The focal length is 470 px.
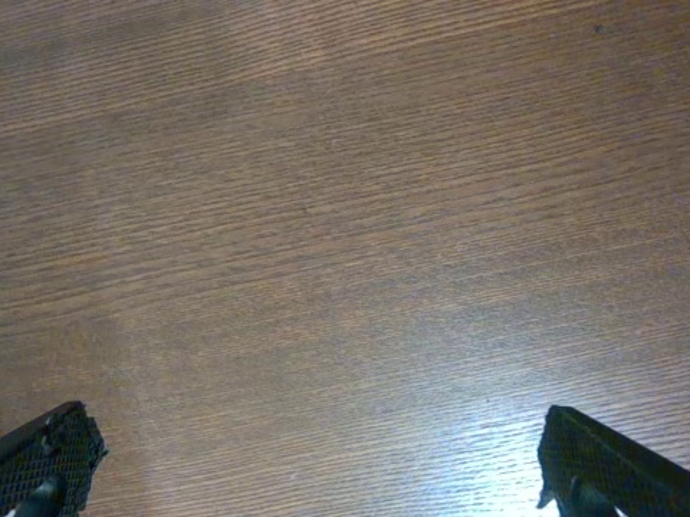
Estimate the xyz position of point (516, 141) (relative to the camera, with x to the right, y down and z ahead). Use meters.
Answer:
(0.090, -0.062, 0.252)

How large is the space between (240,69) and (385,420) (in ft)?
0.669

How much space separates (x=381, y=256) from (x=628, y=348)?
0.461ft

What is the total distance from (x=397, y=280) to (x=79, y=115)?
19.4 centimetres

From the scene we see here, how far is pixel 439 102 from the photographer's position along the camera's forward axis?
24.9 centimetres

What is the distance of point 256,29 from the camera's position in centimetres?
24.5

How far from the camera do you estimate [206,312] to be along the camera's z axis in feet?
0.814

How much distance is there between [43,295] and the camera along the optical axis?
0.802 ft

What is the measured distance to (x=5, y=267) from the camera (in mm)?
243

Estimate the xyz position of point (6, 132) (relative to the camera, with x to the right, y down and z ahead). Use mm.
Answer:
(-185, -69, 241)

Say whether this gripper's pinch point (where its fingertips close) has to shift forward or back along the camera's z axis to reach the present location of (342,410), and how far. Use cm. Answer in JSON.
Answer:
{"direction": "forward", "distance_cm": 15.8}

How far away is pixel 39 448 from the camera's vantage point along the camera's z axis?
0.073 m

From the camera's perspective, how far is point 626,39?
25.2cm

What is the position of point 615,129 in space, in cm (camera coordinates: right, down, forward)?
(14.2, -6.8, 25.3)

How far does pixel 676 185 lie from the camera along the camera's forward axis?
0.255 m

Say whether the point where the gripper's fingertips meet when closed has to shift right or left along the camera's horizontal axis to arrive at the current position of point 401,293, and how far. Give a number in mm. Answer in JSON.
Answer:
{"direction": "right", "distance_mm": 36}

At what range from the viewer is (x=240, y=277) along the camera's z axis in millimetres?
248

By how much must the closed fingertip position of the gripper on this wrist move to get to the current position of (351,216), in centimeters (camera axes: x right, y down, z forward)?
(0.9, -5.7, 15.5)

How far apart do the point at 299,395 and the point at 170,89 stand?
0.179 meters

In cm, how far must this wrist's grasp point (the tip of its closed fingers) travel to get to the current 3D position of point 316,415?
16.6

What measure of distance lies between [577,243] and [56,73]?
11.58 inches
